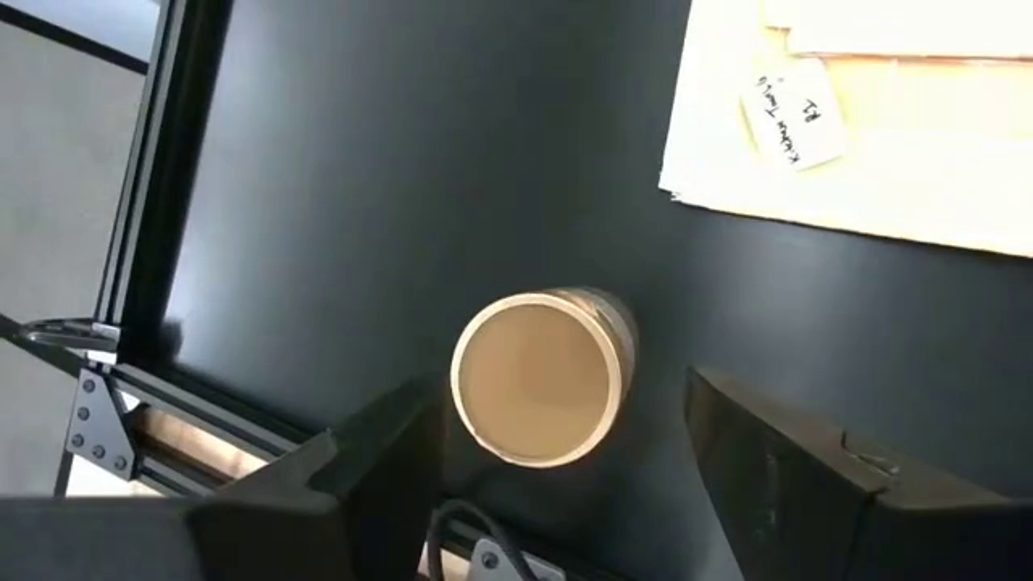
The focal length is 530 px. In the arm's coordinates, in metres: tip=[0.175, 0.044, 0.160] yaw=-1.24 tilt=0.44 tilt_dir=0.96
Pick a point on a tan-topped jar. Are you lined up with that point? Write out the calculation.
Tan-topped jar: at (541, 376)
Going straight down, the gripper lands at: (603, 355)
Gap right in the picture ≈ -0.021 m
Gap up in the picture ≈ -0.008 m
Picture right, in the arm's axes = (cos(yaw), sin(yaw)) = (cos(-1.24), sin(-1.24)) = (0.325, -0.946)
Picture up, in the arm's axes = (-sin(yaw), cos(yaw)) = (0.946, 0.325)
Move = gap right × picture right + gap up × picture up = -0.021 × (0.325, -0.946) + (-0.008) × (0.946, 0.325) = (-0.014, 0.017) m
Target = tip + move = (0.175, 0.044) + (-0.014, 0.017) = (0.161, 0.061) m
Distance to move = √((-0.014)² + 0.017²) = 0.022 m
Lined up (within 0.02 m)? 0.022 ≥ 0.02, so no
